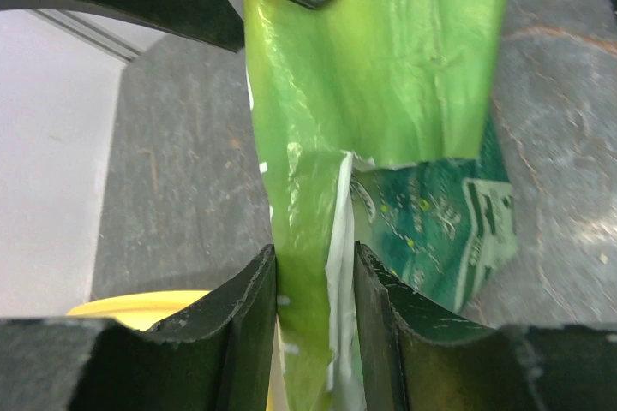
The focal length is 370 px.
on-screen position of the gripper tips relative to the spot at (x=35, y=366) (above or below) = Above.
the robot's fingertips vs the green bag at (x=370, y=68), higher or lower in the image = Lower.
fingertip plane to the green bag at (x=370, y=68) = 55 millimetres.
